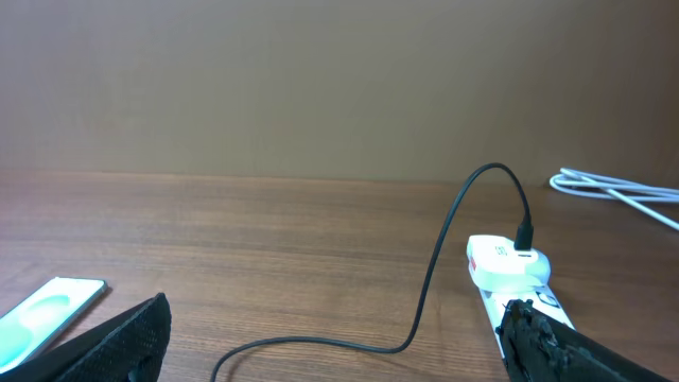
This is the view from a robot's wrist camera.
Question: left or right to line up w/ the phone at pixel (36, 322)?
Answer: left

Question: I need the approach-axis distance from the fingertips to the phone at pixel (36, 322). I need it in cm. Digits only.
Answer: 17.5

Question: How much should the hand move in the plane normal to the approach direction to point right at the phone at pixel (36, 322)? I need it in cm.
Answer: 29.3 left, 18.4 down

